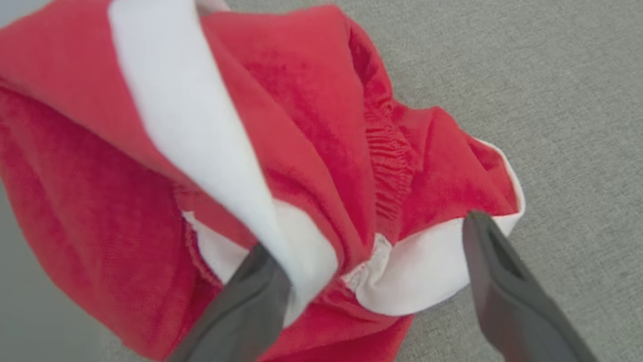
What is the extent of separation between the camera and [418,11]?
0.24 meters

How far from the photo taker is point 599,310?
0.495 feet

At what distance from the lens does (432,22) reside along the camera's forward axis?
0.781ft

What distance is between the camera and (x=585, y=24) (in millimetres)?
235

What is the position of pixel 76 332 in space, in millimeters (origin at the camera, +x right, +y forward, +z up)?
(-273, 479, -170)

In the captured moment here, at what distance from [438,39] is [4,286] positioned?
55.3cm

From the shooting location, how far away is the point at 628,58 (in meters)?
0.22

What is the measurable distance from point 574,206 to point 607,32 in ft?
0.40

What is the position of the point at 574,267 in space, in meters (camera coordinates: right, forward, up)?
(0.102, 0.161, -0.035)

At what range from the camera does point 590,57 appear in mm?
222

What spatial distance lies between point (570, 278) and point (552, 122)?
81mm

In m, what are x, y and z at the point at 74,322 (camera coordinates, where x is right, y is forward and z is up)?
(-0.277, 0.485, -0.160)

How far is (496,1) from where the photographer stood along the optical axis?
24.7cm

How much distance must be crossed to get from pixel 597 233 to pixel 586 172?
31mm

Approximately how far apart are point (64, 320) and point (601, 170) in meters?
0.54

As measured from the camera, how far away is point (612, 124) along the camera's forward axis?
199 millimetres

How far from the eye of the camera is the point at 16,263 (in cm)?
52.1
